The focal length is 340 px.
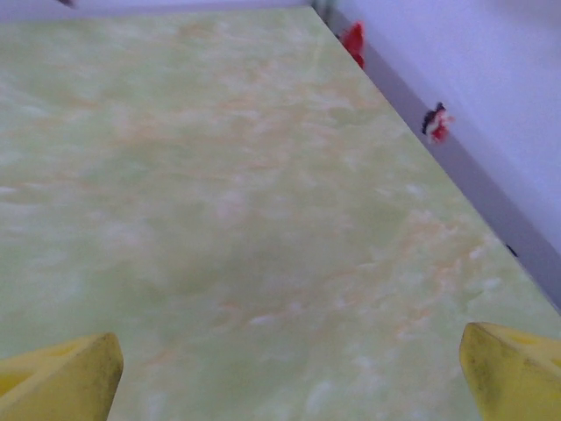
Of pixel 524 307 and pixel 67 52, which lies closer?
pixel 524 307

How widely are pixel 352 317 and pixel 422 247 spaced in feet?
0.279

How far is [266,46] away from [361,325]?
1.030ft

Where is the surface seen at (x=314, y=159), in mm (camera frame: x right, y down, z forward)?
(27, -45, 299)

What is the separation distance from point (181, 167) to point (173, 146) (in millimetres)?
25

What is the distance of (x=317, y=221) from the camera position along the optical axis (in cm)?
26.3

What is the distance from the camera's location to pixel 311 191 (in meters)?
0.279

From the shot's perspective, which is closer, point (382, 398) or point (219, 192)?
point (382, 398)

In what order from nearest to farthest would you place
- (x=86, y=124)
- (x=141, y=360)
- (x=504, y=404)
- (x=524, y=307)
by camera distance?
(x=504, y=404)
(x=141, y=360)
(x=524, y=307)
(x=86, y=124)

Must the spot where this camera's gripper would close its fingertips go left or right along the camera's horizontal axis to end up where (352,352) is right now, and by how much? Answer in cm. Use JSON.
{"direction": "right", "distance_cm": 4.2}

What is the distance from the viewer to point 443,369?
0.216 meters

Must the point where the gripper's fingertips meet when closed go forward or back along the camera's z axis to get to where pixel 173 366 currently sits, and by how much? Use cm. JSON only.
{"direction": "forward", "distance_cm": 9.9}

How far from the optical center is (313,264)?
242 millimetres

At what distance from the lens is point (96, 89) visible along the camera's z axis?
303 millimetres

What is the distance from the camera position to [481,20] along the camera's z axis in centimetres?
30.3

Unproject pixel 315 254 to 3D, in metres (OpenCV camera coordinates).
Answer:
(0.023, 0.032, 0.247)

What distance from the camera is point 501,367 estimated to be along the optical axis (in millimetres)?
77

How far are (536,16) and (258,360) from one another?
12.92 inches

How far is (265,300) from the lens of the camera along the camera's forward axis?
22.2 centimetres

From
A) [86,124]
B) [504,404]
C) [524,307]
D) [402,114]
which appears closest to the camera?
[504,404]

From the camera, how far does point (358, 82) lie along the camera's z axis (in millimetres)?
375

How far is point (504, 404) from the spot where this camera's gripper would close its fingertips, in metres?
0.052

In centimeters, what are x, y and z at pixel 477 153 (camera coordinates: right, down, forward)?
(19.7, -5.8, 34.4)

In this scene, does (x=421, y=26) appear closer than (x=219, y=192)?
No

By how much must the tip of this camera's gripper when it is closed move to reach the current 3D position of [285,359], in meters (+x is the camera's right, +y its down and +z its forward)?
(0.000, 0.052, 0.111)

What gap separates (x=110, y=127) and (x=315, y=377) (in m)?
0.247

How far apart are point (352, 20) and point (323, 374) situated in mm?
443
